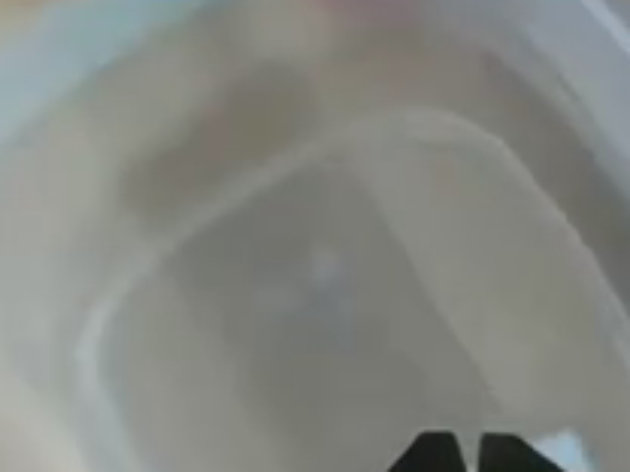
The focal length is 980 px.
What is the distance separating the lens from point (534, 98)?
7.32 inches

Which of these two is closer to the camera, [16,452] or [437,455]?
[437,455]

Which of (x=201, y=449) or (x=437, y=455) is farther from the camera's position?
(x=201, y=449)

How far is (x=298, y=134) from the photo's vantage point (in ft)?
0.655

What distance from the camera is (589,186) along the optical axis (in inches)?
7.29

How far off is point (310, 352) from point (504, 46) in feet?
0.239

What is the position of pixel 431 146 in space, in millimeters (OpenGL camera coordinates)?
(23, 17, -192)

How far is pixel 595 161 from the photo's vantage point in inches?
7.26

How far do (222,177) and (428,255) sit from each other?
45 millimetres

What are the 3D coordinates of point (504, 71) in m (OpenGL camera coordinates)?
(0.036, 0.031, -0.187)

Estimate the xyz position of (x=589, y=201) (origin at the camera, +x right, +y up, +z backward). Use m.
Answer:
(0.053, 0.007, -0.185)

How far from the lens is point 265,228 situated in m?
0.204

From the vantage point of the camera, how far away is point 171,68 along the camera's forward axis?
0.205 meters

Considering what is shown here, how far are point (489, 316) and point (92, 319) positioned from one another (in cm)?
8.6

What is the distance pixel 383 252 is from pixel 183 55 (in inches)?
2.23

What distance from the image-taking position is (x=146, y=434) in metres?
0.217

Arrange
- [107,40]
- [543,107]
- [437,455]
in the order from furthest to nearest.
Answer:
[107,40]
[543,107]
[437,455]

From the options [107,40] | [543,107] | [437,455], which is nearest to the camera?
[437,455]

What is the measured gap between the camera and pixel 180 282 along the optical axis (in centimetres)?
21.1

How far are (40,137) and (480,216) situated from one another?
9.5cm

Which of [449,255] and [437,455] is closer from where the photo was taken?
[437,455]

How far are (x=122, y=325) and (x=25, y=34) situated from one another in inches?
2.51

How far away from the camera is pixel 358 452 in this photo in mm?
204
